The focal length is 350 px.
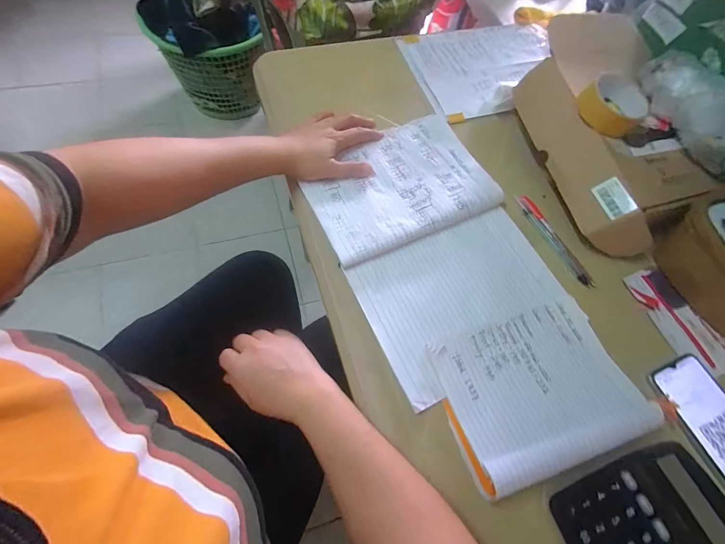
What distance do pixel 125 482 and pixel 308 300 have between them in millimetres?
938

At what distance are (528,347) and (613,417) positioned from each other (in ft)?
0.326

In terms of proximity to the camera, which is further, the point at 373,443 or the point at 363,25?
the point at 363,25

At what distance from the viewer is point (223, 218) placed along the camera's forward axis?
1.251 m

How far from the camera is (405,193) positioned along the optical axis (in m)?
0.479

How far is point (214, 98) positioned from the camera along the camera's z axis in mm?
1312

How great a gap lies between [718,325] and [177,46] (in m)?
1.483

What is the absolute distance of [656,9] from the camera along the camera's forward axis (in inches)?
20.32

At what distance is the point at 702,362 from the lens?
41.5 cm

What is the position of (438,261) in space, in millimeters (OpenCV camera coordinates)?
(99, -14, 451)

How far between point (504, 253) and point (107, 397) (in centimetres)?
44.5

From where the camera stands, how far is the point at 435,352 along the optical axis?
0.393 meters

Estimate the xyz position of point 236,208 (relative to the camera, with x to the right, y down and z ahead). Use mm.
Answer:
(-462, -231, 1265)

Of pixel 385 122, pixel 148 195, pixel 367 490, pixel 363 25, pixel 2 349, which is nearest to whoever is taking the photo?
pixel 2 349

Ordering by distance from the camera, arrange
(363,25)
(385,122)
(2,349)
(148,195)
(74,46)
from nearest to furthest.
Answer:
(2,349), (148,195), (385,122), (363,25), (74,46)

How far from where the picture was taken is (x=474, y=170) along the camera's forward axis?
1.629 ft

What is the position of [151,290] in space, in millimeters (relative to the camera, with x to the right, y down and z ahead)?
(-659, 56, 1080)

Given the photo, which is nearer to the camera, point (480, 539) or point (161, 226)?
point (480, 539)

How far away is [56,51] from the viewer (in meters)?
1.466

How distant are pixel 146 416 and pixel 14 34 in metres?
2.038

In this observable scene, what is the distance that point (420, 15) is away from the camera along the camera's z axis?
689 millimetres

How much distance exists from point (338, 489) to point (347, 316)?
0.174m

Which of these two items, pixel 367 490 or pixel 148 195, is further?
pixel 148 195
